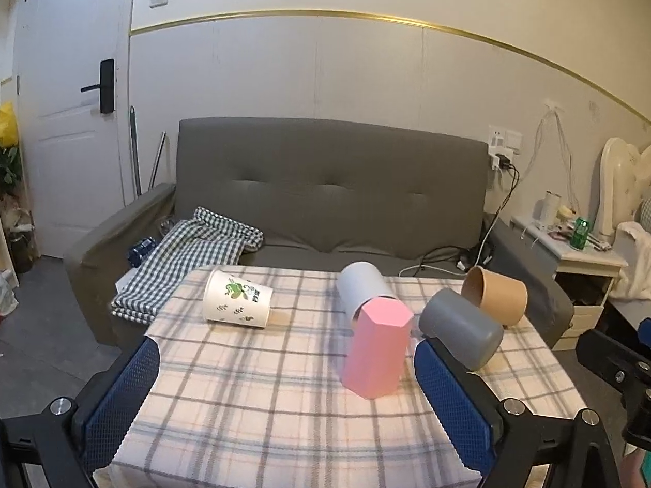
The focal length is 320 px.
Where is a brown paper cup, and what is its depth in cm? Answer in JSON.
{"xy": [499, 295], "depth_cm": 37.8}
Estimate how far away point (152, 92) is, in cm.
113.3
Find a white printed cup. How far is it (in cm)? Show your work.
Pixel: (235, 300)
Edges: (203, 293), (270, 303)
Apparent span = √((270 − 203)² + (303 − 293)²) = 68 px
Physical span ≈ 8.4 cm
Distance from the camera = focal length × physical span / apparent span = 320 × 8.4 / 68 = 39.5 cm
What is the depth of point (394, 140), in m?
1.000
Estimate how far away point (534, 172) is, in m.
1.029
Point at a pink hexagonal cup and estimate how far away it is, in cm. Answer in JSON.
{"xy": [373, 368], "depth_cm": 29.3}
